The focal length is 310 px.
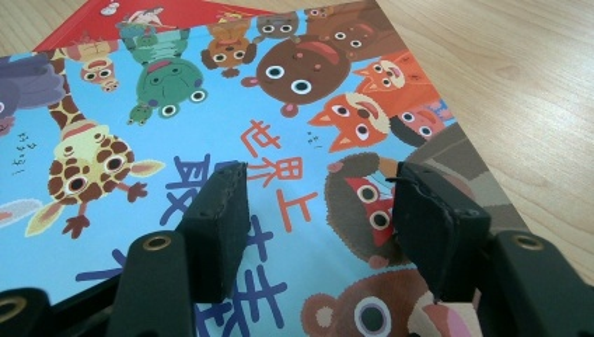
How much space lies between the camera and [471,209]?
0.066 m

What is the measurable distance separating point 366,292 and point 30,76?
0.181m

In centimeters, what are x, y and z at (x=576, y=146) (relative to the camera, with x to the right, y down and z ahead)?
(13.8, -1.1, 14.9)

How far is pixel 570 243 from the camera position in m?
0.125

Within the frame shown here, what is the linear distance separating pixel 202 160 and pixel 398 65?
10.4 cm

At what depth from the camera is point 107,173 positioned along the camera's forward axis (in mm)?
119

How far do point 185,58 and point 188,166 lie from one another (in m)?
0.065

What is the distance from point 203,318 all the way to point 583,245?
15.0cm

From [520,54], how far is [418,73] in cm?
9.0

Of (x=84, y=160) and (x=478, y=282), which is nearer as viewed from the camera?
(x=478, y=282)

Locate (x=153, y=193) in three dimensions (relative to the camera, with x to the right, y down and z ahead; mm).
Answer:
(-54, 9, 115)

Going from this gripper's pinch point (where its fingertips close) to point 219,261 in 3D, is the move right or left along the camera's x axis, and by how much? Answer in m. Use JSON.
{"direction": "left", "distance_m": 0.026}

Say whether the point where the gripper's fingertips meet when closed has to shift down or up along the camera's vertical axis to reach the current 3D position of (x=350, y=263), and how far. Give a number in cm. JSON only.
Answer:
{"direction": "down", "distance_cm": 2.5}

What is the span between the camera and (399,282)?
0.098 m

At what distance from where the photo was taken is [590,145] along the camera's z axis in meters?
0.150

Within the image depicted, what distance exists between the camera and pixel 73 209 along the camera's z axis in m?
0.111

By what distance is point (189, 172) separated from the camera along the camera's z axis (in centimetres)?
11.9

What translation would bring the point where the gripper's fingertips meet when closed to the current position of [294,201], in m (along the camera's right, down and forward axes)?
(-0.009, 0.006, 0.000)

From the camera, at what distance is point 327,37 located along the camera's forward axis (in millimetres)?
160

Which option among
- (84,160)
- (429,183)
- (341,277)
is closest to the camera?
(429,183)

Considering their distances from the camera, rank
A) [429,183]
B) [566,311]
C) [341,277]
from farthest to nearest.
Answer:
[341,277], [429,183], [566,311]

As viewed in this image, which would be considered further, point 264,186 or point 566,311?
point 264,186

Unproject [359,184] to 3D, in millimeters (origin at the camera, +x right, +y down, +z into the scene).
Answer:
(24, 6, 116)

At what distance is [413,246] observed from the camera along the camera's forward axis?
8.1 centimetres

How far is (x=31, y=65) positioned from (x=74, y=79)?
1.08 inches

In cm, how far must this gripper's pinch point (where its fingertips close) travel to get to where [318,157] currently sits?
1.5

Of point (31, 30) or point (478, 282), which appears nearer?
point (478, 282)
